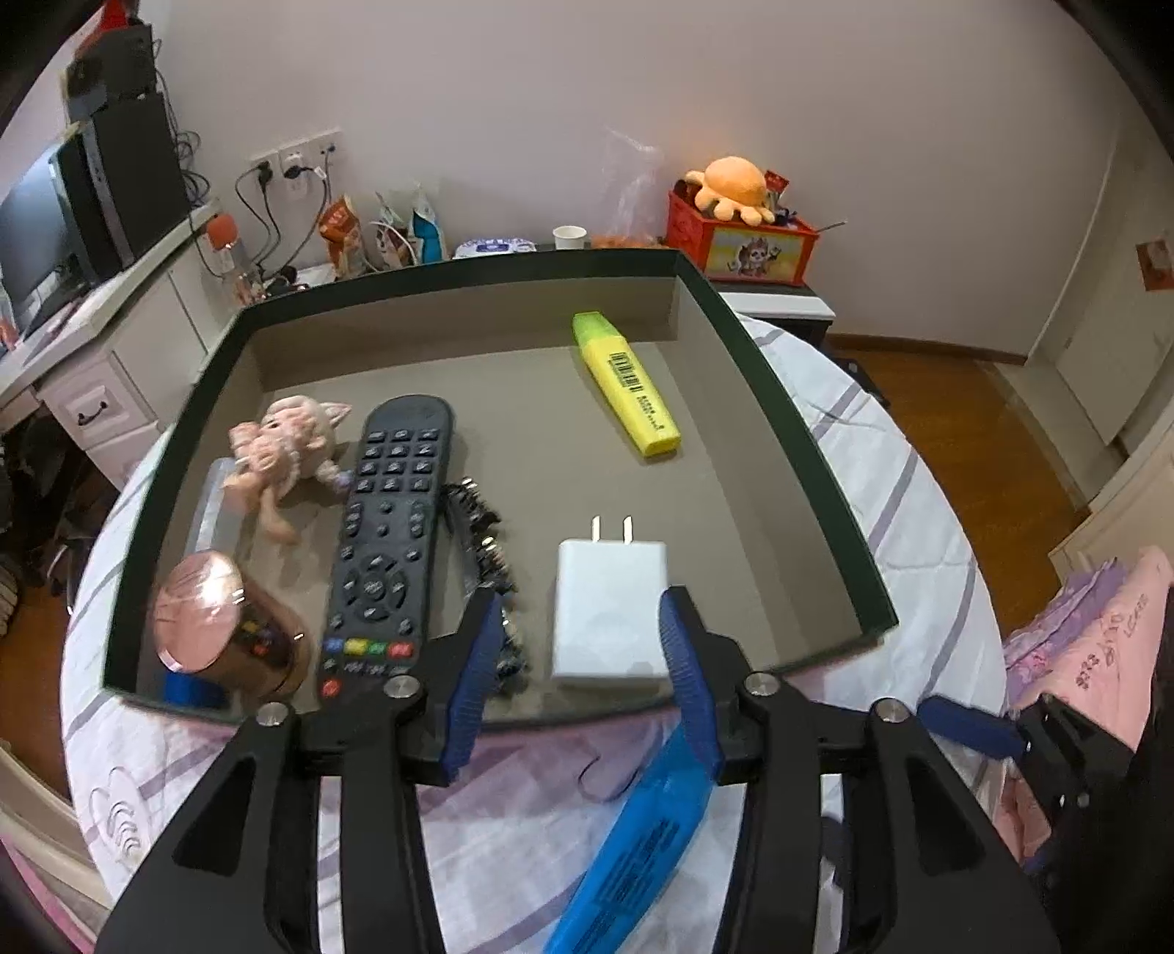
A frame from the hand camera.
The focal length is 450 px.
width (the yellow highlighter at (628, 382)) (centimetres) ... 2.6
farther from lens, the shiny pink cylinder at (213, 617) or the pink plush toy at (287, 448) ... pink plush toy
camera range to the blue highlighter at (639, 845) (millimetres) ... 110
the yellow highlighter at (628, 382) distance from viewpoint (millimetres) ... 225
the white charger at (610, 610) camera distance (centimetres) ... 14.7
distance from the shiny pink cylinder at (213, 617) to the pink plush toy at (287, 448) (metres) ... 0.078
